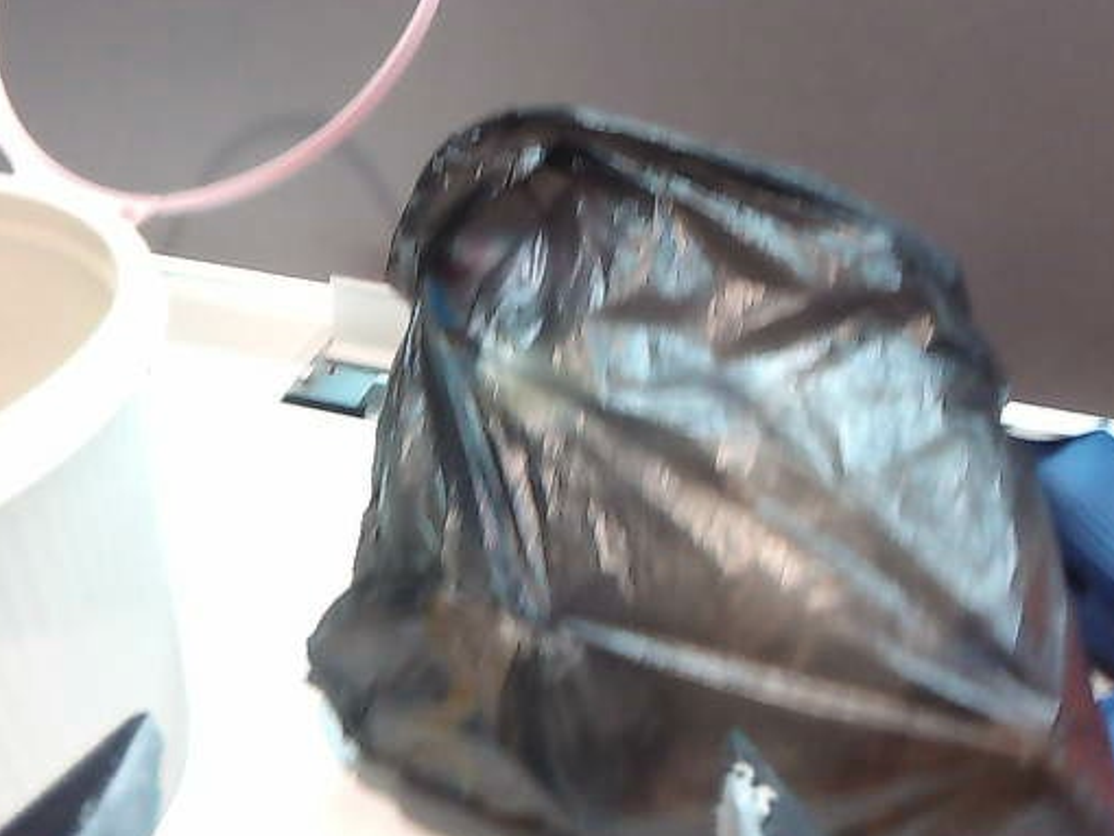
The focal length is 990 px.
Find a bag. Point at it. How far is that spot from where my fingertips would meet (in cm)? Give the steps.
Where the fingertips would meet: at (437, 724), depth ≈ 9.6 cm
Bag: at (704, 494), depth ≈ 38.5 cm
Forward = object depth - fingertip depth = 38.5 - 9.6 = 28.9 cm
Right of the fingertips ≈ 7.6 cm
Down from the fingertips ≈ 2.4 cm
Total distance = √(forward² + right² + down²) = √(28.9² + 7.6² + 2.4²) = 30.0 cm
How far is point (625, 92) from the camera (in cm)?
64.2
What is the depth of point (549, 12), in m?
0.63
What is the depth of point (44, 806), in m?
0.08
